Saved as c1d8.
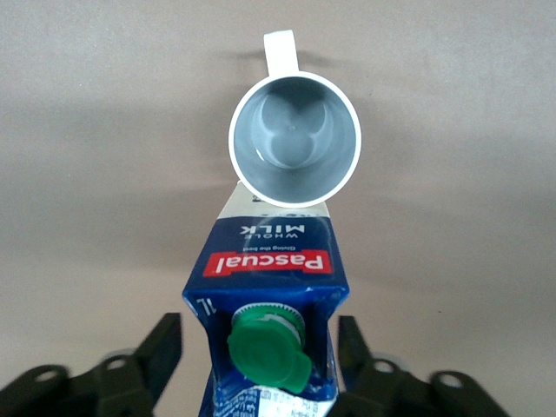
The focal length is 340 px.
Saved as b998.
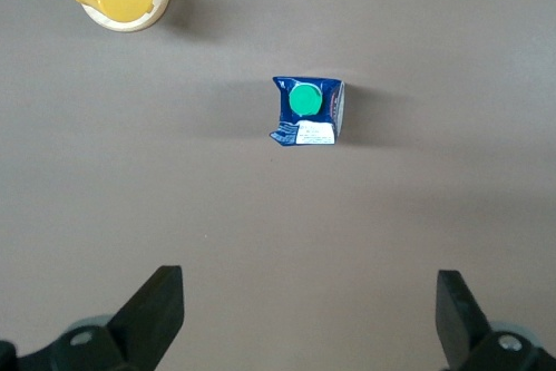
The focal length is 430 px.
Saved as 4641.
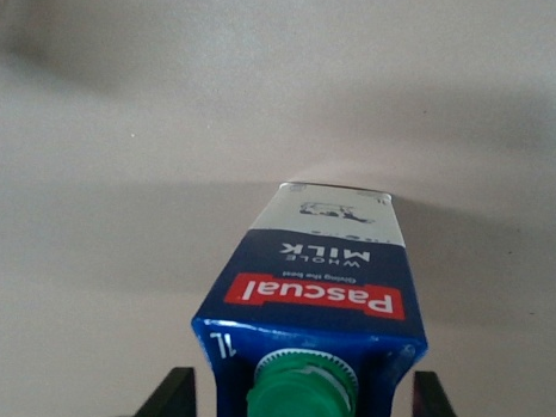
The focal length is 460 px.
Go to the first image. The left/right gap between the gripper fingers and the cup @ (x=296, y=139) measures 2 centimetres right.
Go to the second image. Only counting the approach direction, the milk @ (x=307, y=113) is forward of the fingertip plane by 27 centimetres.
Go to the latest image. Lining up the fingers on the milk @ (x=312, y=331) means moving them 0 centimetres right and 3 centimetres up.
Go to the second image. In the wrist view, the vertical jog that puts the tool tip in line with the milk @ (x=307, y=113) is 6 centimetres up.
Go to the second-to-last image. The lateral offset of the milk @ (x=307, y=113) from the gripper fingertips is 2 centimetres left.
